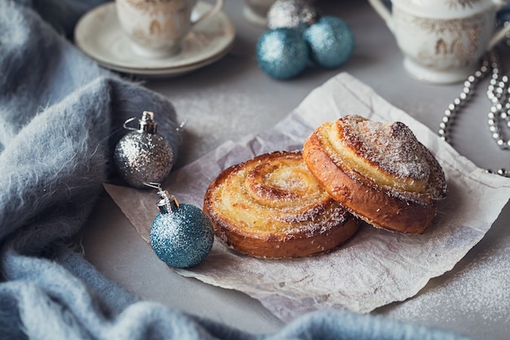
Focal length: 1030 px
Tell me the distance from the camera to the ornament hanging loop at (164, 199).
61.6 centimetres
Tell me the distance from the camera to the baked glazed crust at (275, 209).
63.8 centimetres
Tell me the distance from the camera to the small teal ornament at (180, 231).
60.8 centimetres
